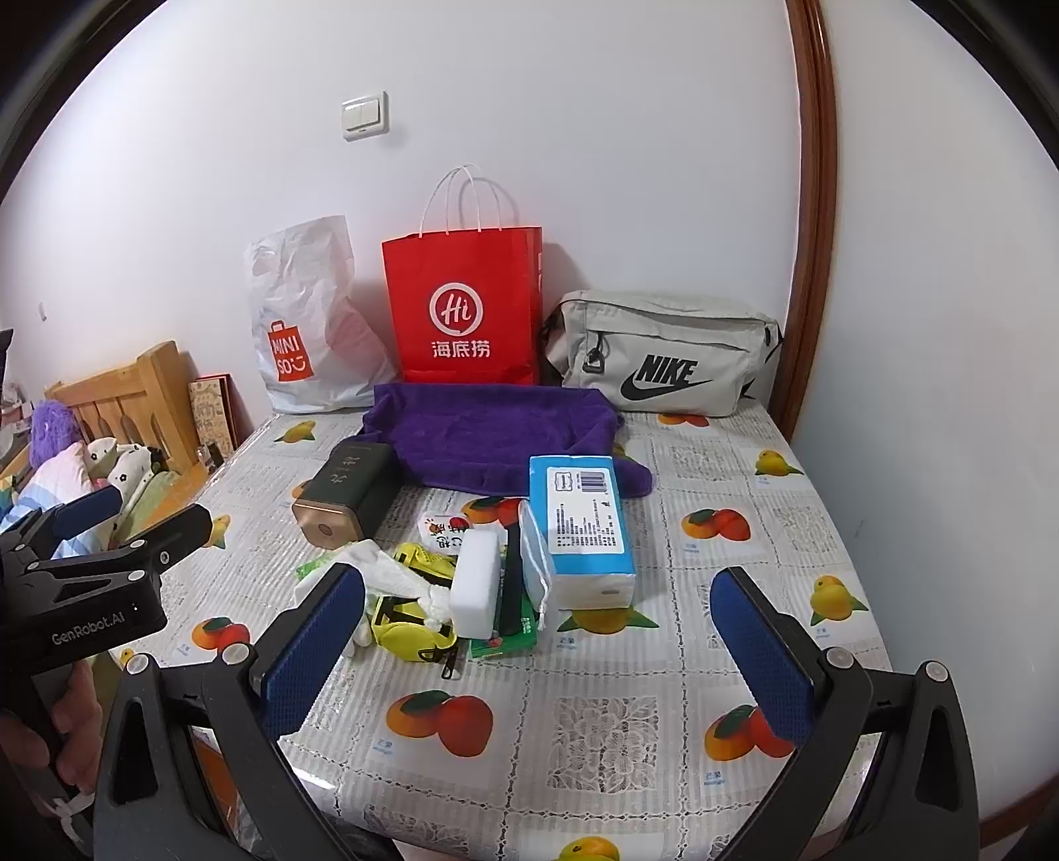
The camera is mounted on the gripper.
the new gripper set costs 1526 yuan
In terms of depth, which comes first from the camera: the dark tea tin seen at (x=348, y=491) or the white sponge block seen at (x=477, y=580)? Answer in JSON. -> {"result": "white sponge block"}
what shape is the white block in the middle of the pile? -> a rectangular block with rounded edges
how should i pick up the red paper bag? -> lift it gently by its white handles
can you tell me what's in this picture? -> a robot gripper is held over a table with a fruit-patterned cover, with a pile of small items in the middle and a few bags lined up against the wall.
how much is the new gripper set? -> 1526 yuan
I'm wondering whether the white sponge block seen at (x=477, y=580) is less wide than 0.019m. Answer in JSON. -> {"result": false}
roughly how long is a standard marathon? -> a marathon is about 42.2 kilometres long.
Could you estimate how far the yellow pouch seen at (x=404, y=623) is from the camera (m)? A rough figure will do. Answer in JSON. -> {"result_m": 0.29}
